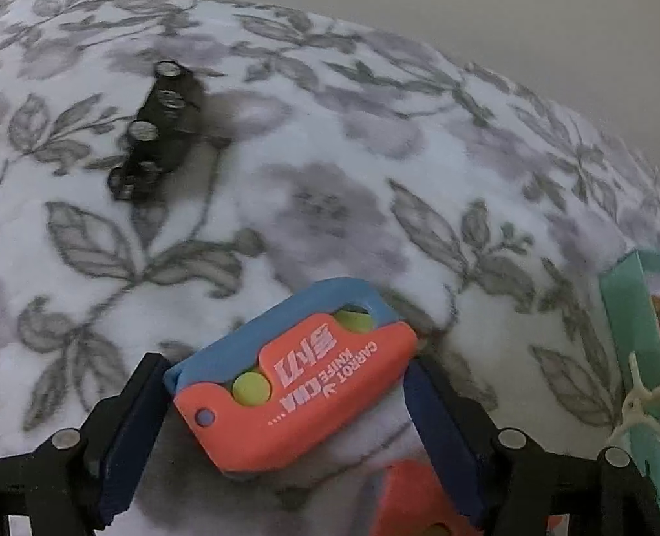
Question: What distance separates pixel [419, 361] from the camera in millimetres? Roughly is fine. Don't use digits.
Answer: One hundred thirteen millimetres

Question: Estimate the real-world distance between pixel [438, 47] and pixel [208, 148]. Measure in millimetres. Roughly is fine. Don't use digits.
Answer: Two hundred thirty-eight millimetres

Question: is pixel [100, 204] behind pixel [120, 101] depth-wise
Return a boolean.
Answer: False

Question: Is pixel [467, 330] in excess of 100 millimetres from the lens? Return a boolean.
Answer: True

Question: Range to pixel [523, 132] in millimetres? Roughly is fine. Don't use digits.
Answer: Two hundred forty-one millimetres

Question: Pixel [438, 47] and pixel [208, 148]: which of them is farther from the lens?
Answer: Pixel [438, 47]

